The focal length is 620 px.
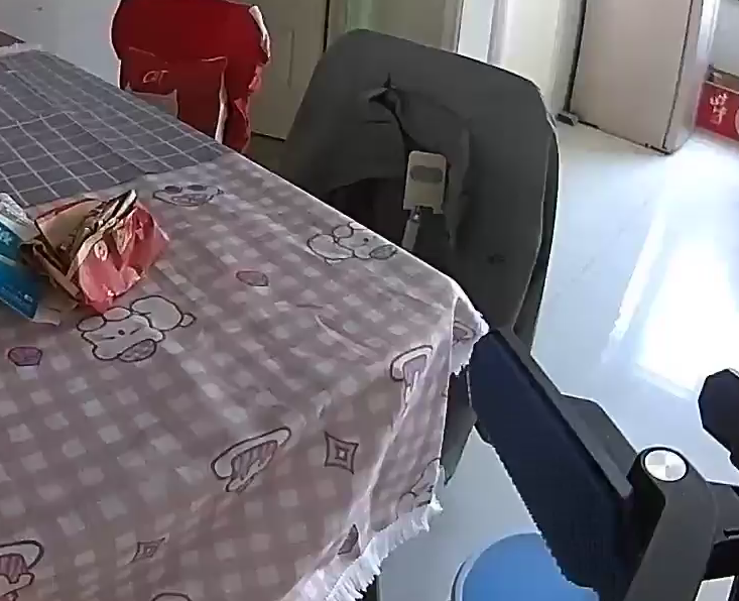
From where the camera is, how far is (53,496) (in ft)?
0.964

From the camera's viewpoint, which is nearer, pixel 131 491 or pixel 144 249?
pixel 131 491

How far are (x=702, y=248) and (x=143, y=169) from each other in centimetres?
241.6

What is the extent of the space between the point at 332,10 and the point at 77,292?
2.280 m

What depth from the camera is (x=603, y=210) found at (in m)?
2.558

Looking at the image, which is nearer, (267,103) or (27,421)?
(27,421)

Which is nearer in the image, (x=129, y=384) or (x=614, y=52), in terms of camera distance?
(x=129, y=384)

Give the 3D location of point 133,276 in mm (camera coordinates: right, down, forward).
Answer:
(-184, -16, 466)

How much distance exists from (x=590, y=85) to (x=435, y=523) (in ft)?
10.022

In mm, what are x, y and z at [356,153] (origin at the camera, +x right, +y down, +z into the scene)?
(-21, -262, 1100)

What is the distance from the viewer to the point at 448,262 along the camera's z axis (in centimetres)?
100.8

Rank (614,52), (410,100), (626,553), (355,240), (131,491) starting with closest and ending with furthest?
(626,553) < (131,491) < (355,240) < (410,100) < (614,52)

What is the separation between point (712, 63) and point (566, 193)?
2.234 m

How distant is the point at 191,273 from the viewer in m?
0.488

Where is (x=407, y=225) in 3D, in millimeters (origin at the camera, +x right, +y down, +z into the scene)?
(65, -125, 1054)

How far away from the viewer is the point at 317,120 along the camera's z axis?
1.105 meters

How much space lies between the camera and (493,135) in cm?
90.6

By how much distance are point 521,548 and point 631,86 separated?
3165 mm

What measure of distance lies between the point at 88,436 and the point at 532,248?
699 millimetres

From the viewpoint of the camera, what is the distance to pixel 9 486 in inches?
11.37

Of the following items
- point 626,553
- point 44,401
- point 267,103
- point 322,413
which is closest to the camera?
point 626,553

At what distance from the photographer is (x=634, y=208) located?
261.5 centimetres

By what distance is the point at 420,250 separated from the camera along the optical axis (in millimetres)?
1070
